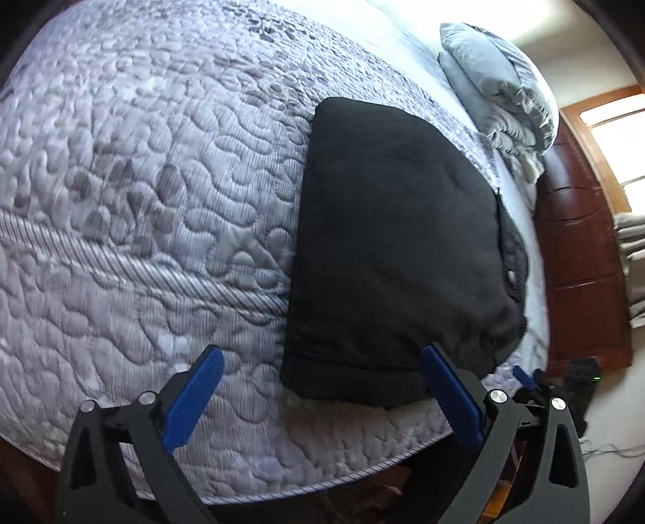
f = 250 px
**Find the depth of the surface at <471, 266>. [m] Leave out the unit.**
0.149

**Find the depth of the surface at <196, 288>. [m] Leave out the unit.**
0.130

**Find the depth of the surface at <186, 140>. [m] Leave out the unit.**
0.133

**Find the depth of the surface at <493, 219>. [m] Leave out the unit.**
0.186

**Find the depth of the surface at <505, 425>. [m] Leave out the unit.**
0.048

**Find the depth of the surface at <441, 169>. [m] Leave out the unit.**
0.160

